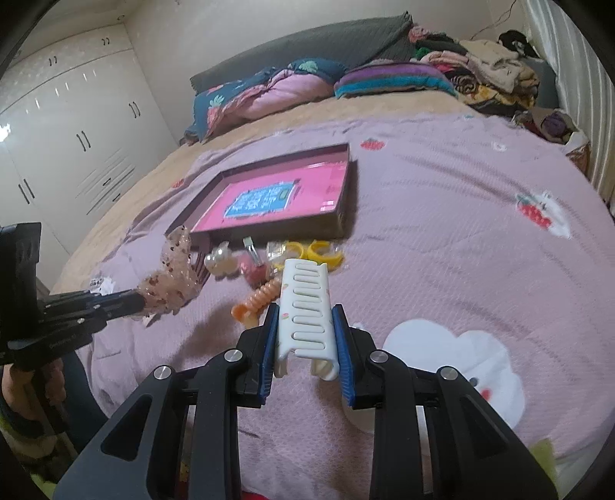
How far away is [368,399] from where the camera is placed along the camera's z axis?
0.198 ft

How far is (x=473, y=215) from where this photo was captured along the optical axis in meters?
0.232

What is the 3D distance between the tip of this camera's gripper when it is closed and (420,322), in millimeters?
105

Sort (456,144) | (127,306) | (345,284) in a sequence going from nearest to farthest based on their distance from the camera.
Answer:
(127,306)
(345,284)
(456,144)

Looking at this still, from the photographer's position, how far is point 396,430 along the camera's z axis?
0.042 metres

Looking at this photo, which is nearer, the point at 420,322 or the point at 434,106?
the point at 420,322

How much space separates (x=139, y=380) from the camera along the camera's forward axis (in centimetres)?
20.9

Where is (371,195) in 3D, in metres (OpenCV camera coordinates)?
(0.093, -0.081, 0.318)

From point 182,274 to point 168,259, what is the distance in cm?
2.2

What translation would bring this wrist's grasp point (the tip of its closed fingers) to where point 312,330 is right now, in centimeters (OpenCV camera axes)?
(0.2, -0.2, -2.8)

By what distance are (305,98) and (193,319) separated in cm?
134.1

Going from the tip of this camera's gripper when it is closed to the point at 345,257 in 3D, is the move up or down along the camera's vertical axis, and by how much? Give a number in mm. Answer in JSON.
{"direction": "up", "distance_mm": 31}

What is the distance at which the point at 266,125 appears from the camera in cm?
99.6

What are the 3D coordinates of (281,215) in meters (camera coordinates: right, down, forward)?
(-0.036, -0.056, 0.353)

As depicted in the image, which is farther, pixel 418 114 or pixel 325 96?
pixel 325 96

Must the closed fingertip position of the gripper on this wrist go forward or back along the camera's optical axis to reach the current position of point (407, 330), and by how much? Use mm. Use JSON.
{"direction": "forward", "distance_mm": 43}

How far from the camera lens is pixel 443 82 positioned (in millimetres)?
799

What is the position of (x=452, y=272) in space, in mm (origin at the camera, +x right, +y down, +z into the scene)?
(140, 18, 192)

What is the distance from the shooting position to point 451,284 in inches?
7.22

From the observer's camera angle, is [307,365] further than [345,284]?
No

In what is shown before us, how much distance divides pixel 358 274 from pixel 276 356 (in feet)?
0.506

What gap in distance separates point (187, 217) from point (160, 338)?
0.251 meters

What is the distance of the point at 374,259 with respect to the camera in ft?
0.769

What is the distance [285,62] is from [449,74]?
135.0 centimetres

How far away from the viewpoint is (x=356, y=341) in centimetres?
8.5

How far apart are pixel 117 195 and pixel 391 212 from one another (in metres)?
2.604

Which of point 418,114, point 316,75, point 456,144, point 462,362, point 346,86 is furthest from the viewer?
point 316,75
